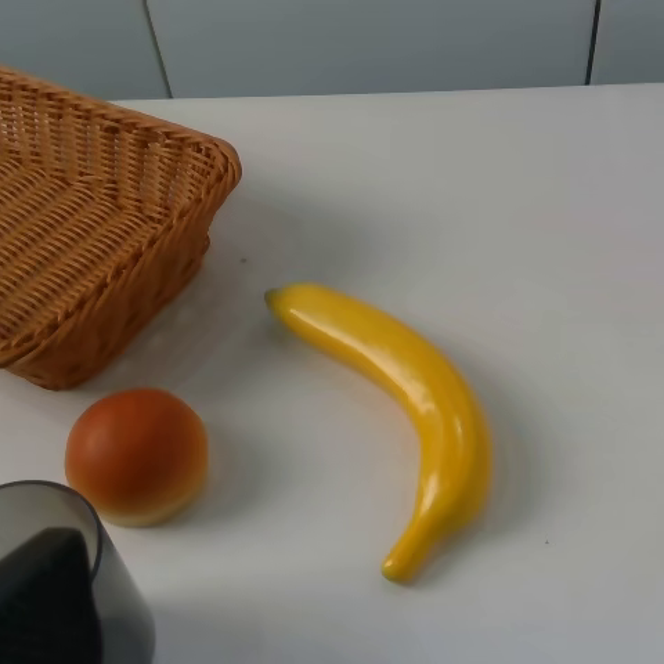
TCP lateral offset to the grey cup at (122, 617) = Left: 4.2 inches.
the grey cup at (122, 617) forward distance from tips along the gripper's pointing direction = 6.4 inches.
